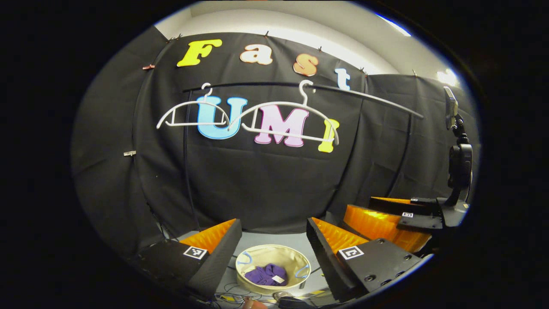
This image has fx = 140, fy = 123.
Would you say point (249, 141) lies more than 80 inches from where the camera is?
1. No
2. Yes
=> 1. No
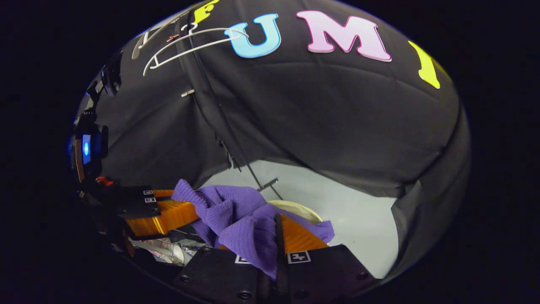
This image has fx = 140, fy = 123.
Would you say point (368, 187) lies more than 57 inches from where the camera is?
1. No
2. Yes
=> 1. No
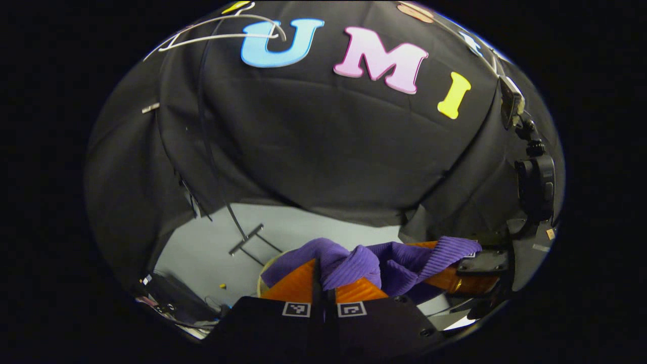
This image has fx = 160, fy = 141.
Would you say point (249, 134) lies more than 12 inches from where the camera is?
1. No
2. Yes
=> 2. Yes
